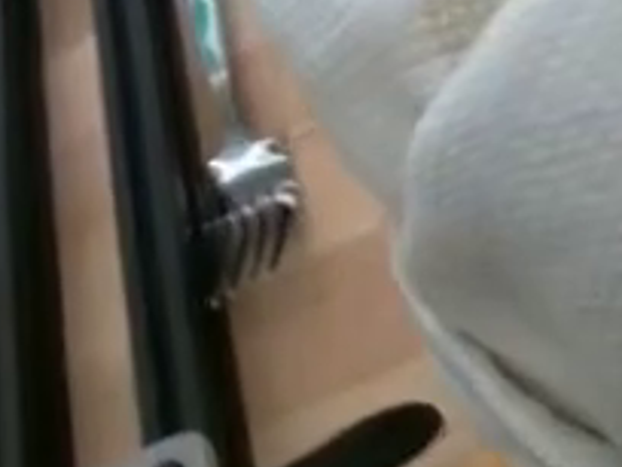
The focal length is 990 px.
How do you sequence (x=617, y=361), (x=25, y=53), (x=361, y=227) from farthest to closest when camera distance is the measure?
(x=25, y=53), (x=361, y=227), (x=617, y=361)

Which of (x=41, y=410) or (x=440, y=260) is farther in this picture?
(x=41, y=410)

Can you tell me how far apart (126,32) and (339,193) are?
0.333ft

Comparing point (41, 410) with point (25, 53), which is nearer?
point (41, 410)

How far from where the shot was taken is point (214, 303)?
0.285 metres

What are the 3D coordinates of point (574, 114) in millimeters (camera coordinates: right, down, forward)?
(22, -10, 82)

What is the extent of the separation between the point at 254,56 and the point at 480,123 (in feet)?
0.851

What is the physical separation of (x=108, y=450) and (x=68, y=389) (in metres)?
0.027

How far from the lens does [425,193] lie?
9.1 centimetres

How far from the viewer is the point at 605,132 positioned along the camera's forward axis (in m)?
0.081

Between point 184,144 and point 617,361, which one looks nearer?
point 617,361

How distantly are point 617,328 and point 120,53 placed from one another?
0.284 m

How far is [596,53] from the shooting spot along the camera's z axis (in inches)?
3.20

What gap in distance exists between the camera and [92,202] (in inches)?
13.43

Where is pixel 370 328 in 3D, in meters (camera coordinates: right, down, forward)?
(0.017, 0.025, 0.268)

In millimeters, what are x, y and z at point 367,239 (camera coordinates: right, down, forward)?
(17, 2, 282)

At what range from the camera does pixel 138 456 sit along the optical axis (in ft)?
0.838

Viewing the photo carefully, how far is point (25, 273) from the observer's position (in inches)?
12.69

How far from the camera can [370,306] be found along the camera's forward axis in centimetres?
27.1

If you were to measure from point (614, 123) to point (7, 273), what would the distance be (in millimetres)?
266

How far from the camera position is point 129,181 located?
30.9cm

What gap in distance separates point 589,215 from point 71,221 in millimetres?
277

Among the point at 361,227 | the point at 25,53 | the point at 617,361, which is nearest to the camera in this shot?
the point at 617,361
